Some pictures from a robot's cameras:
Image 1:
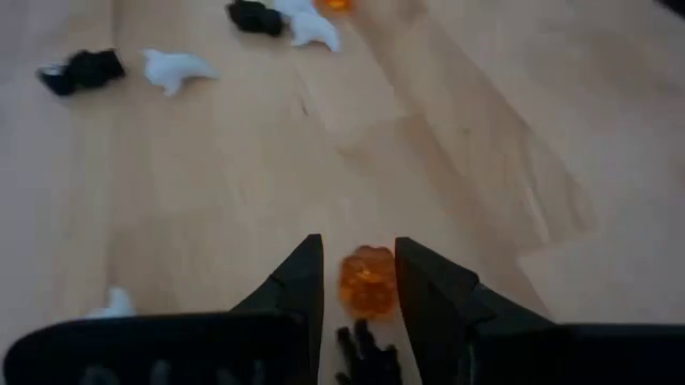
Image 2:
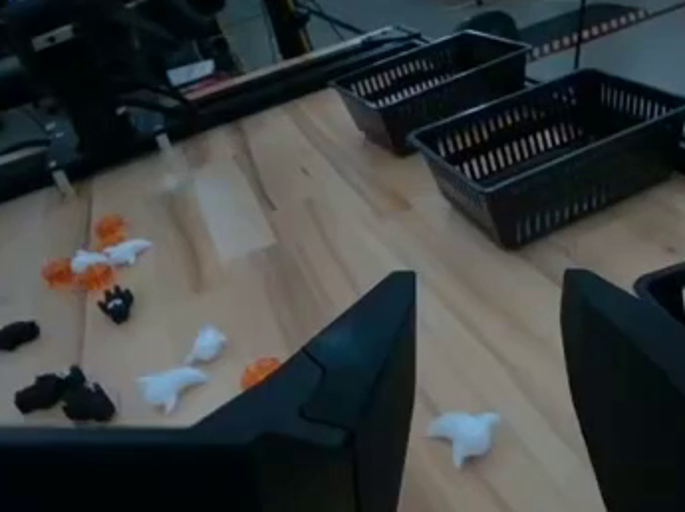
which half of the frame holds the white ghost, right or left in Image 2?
right
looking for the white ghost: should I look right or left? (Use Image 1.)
left
